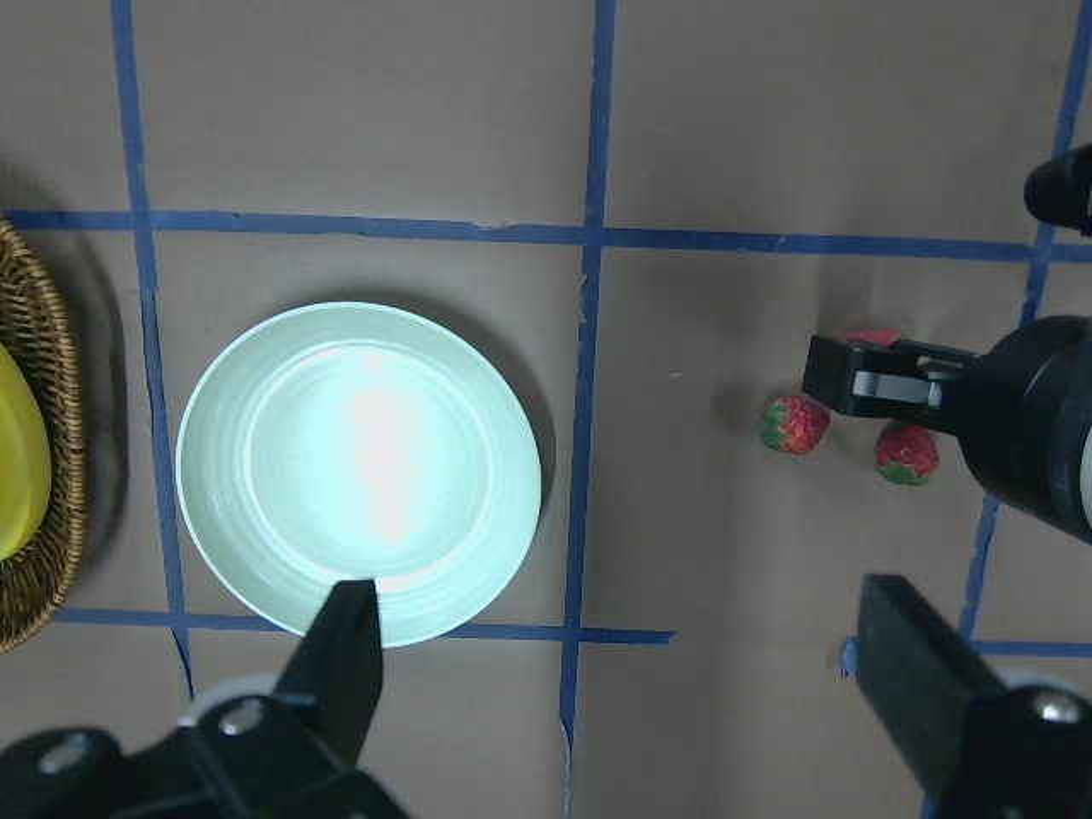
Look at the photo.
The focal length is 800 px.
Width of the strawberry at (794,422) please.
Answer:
Best guess: 3.5 cm.
